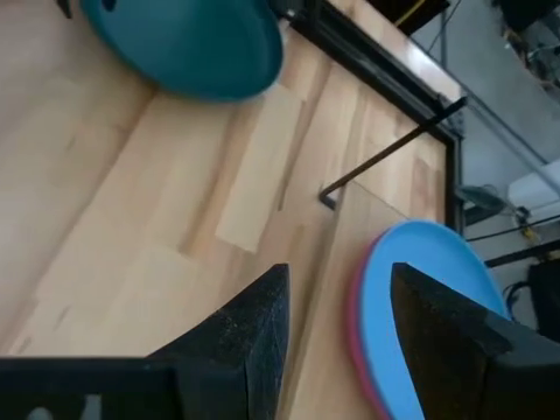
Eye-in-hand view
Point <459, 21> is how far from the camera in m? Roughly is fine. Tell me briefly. Looks like 2.8 m.
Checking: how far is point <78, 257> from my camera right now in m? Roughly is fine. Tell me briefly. 0.3 m.
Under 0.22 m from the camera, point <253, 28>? Nope.
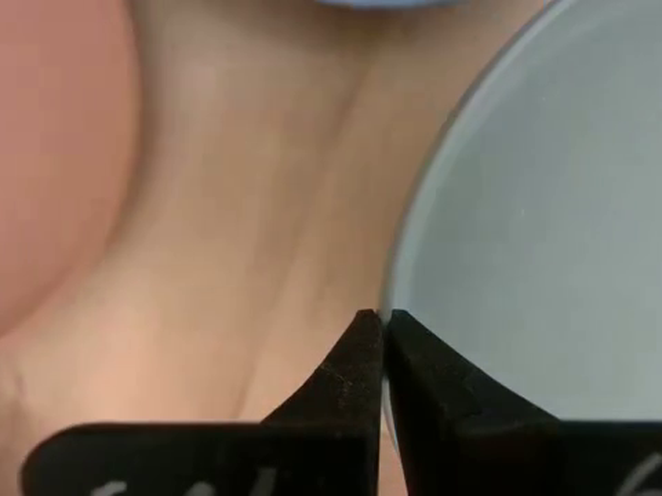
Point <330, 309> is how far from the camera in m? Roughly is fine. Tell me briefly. Looks like 0.2 m.
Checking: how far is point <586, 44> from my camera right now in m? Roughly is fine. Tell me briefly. 0.1 m.
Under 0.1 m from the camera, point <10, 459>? Nope.
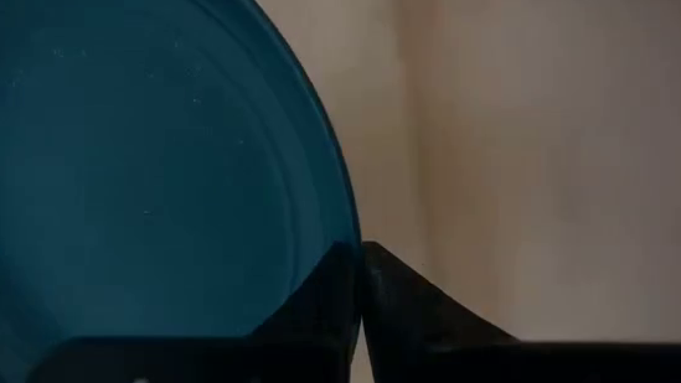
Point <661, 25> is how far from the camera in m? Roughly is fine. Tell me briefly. Looks like 0.2 m.
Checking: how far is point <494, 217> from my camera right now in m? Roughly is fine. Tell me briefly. 0.2 m.
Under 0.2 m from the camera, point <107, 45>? Yep.
